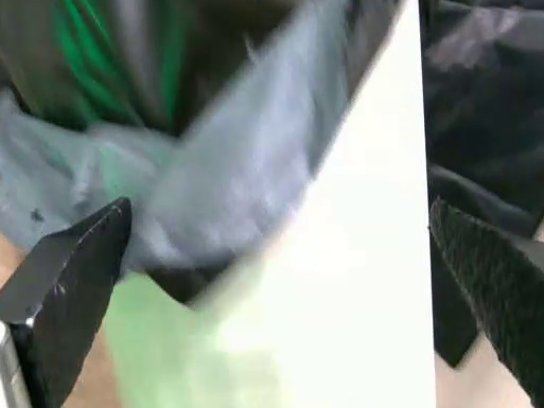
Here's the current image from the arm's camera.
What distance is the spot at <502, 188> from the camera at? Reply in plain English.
The distance between the lens and the spot at <502, 188> is 12.0 inches.
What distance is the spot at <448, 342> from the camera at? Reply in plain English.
The distance between the lens and the spot at <448, 342> is 12.3 inches.
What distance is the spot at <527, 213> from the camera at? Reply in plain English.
The distance between the lens and the spot at <527, 213> is 11.4 inches.
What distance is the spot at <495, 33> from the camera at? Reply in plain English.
The distance between the lens and the spot at <495, 33> is 13.0 inches.
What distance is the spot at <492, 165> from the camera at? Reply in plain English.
The distance between the lens and the spot at <492, 165> is 12.3 inches.
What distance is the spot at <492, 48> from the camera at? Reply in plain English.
The distance between the lens and the spot at <492, 48> is 13.0 inches.
